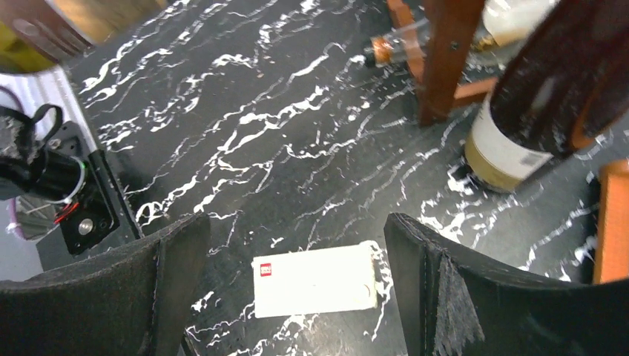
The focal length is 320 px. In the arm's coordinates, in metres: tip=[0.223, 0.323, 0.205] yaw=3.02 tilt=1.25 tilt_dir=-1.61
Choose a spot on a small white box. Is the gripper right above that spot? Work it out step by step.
Small white box: pixel (320, 281)
Spot straight below the gripper: (345, 260)
Error right in the picture ≈ -0.024 m
Error up in the picture ≈ -0.017 m
Picture right, in the arm's axes = (cos(yaw), sin(yaw)) = (cos(3.02), sin(3.02)) = (-0.993, 0.121)
Picture up, in the arm's axes = (-sin(yaw), cos(yaw)) = (-0.121, -0.993)
Move = error right × picture right + error up × picture up = -0.024 × (-0.993, 0.121) + (-0.017) × (-0.121, -0.993) = (0.026, 0.014) m
New position = tip + move = (0.223, 0.323) + (0.026, 0.014) = (0.249, 0.337) m
Distance to move = √(0.026² + 0.014²) = 0.030 m
Lined up (within 0.02 m)? 0.030 ≥ 0.02, so no
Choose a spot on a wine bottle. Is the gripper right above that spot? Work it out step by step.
Wine bottle: pixel (558, 99)
Spot straight below the gripper: (345, 260)
Error right in the picture ≈ 0.143 m
Error up in the picture ≈ 0.070 m
Picture right, in the arm's axes = (cos(yaw), sin(yaw)) = (cos(3.02), sin(3.02)) = (-0.993, 0.121)
Picture up, in the arm's axes = (-sin(yaw), cos(yaw)) = (-0.121, -0.993)
Move = error right × picture right + error up × picture up = 0.143 × (-0.993, 0.121) + 0.070 × (-0.121, -0.993) = (-0.150, -0.052) m
New position = tip + move = (0.223, 0.323) + (-0.150, -0.052) = (0.073, 0.271) m
Distance to move = √((-0.150)² + (-0.052)²) = 0.159 m
Lined up (within 0.02 m)? 0.159 ≥ 0.02, so no
